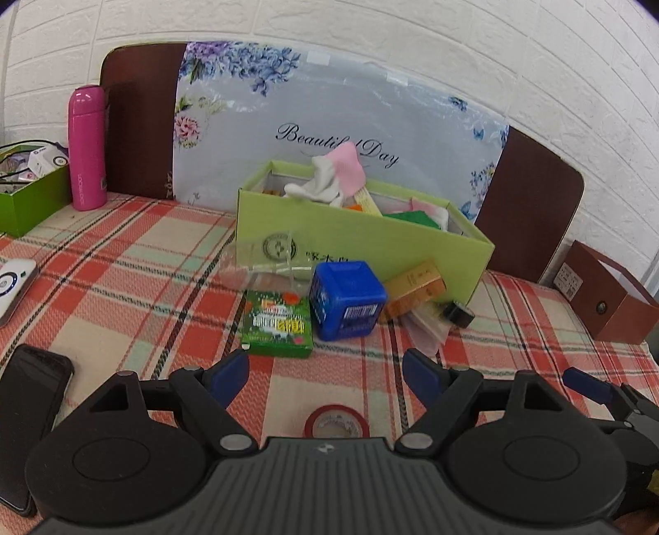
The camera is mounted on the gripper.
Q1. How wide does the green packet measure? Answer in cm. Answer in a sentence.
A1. The estimated width of the green packet is 6.0 centimeters.

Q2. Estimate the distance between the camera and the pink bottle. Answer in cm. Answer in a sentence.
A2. The pink bottle is at a depth of 32.9 centimeters.

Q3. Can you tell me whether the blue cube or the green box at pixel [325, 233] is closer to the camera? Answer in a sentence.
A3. Measured from the camera, the closer of the blue cube and the green box at pixel [325, 233] is the blue cube.

